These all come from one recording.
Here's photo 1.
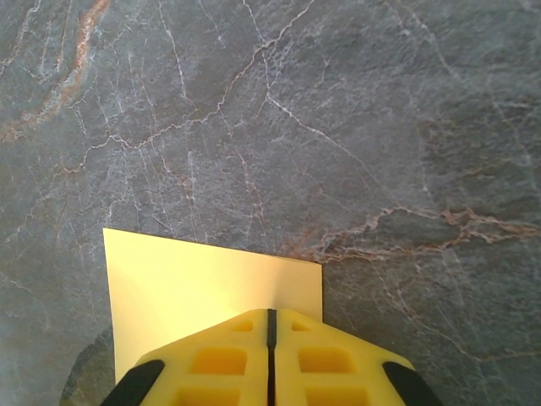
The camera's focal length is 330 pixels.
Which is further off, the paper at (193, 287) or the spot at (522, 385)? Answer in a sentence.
The paper at (193, 287) is the farther one.
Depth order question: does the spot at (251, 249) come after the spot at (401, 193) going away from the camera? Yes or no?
Yes
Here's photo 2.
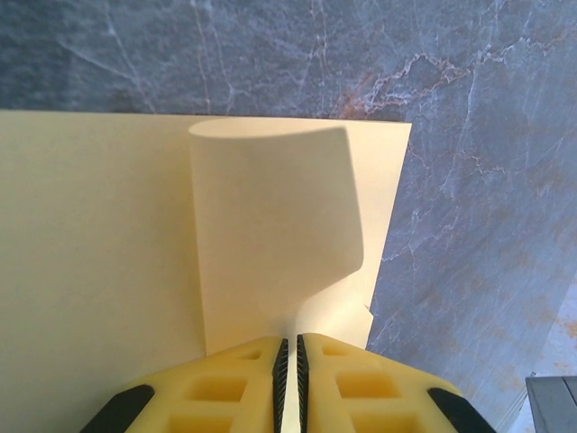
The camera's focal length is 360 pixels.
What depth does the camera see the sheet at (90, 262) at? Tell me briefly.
Somewhere near 5.3 centimeters.
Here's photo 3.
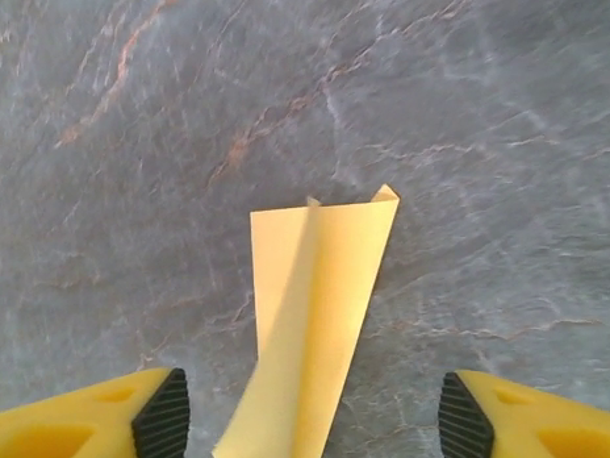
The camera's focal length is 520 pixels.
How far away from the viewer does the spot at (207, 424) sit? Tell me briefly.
Close to 29.5 centimeters.
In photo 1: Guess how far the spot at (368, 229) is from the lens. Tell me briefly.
Roughly 7.7 centimeters.
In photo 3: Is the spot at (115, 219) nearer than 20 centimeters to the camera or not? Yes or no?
No
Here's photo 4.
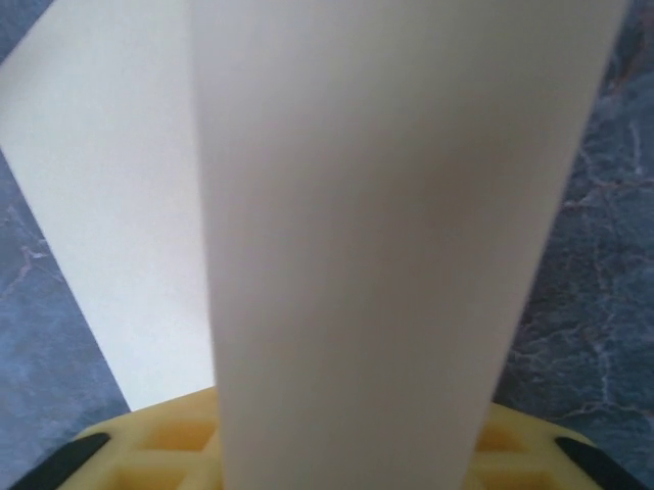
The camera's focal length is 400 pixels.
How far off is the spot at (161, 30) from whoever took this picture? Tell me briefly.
Around 9.2 centimeters.
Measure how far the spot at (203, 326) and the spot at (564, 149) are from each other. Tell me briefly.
About 9.8 centimeters apart.
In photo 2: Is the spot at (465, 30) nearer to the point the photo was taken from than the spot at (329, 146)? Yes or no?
No
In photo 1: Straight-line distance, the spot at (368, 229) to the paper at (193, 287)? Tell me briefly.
Just about 6.3 centimeters.
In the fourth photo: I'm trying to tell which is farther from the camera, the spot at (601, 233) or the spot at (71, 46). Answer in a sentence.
That's the spot at (71, 46).
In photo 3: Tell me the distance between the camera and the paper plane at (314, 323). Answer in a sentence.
It's 23.4 centimeters away.
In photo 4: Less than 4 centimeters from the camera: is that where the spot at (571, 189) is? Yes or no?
No
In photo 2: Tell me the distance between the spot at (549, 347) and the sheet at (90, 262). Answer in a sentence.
It's about 72.1 centimeters.
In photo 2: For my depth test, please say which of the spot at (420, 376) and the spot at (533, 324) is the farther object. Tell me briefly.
the spot at (533, 324)
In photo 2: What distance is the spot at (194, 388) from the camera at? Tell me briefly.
Maybe 6.7 centimeters.
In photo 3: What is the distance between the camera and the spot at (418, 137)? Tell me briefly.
Estimated at 19.9 centimeters.
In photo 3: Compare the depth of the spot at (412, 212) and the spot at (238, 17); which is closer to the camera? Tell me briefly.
The spot at (412, 212), by the look of it.
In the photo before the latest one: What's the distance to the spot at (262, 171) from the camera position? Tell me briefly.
25.0 centimeters from the camera.
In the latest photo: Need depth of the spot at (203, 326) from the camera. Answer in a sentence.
It's 11.5 centimeters away.
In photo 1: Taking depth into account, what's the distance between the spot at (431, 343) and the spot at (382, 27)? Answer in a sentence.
My estimate is 7.0 centimeters.
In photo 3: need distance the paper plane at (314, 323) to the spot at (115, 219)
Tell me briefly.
About 16.8 centimeters, straight-line.
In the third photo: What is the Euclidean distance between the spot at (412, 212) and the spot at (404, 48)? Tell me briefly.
Just about 6.5 centimeters.
